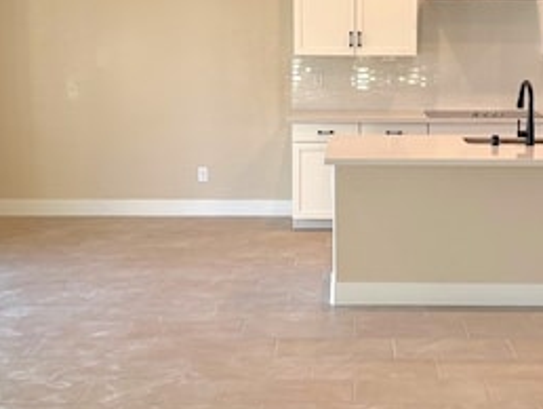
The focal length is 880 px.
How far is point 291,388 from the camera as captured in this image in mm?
3909

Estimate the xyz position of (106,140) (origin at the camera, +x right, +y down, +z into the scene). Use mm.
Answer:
(-1351, -539, 7448)

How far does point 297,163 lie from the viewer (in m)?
6.76

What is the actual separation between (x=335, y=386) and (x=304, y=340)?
605 millimetres

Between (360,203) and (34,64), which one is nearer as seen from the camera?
(360,203)

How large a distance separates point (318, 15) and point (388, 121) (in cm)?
99

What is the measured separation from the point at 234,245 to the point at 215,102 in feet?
4.69

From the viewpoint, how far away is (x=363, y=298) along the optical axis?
498cm

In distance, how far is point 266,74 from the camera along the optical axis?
723 centimetres

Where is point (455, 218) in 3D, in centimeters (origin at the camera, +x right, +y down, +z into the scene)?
(104, 8, 486)

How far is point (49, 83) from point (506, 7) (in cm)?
379

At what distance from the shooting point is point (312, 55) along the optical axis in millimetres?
6954

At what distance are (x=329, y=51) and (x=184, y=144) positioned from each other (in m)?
1.48

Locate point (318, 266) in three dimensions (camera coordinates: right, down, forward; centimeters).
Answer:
(32, 41, 583)

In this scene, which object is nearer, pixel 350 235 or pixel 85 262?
pixel 350 235

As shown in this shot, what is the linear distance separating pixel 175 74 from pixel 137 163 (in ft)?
2.64

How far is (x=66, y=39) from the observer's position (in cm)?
734

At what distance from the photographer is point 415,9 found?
6687mm

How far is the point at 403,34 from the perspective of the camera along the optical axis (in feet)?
22.1

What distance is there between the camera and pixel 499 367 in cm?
405

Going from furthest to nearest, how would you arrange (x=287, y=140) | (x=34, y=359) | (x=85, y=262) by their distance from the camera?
(x=287, y=140) → (x=85, y=262) → (x=34, y=359)

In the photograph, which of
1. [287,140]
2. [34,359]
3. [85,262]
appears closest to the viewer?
[34,359]
